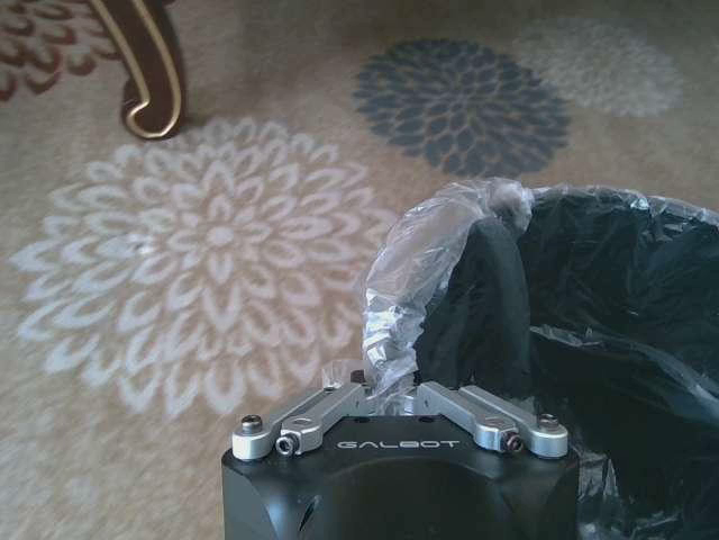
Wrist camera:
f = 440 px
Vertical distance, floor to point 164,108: 5.1 cm
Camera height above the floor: 46.1 cm
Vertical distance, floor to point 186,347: 0.0 cm
